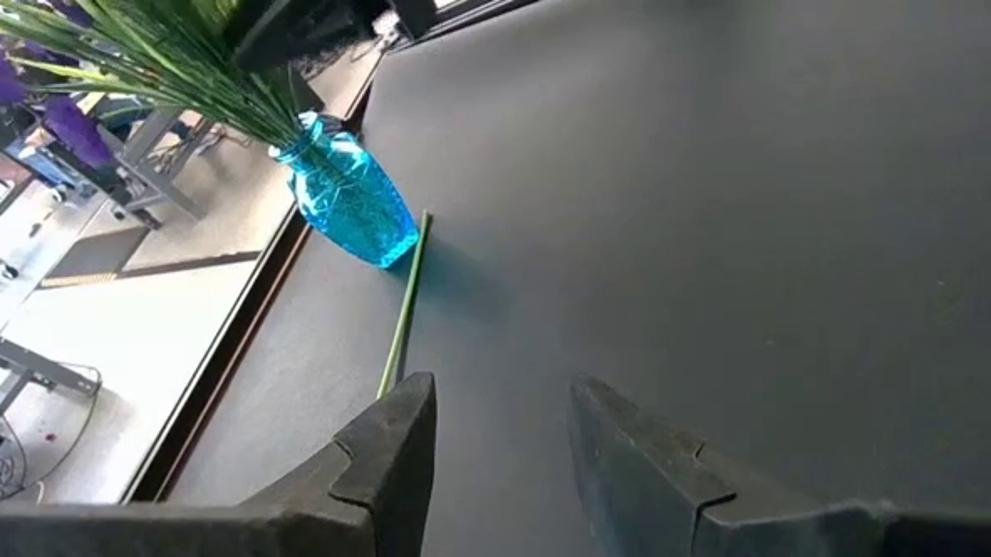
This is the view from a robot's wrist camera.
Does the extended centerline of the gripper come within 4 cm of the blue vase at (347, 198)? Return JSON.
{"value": false}
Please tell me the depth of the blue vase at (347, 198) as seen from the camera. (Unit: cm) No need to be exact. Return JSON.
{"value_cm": 40}
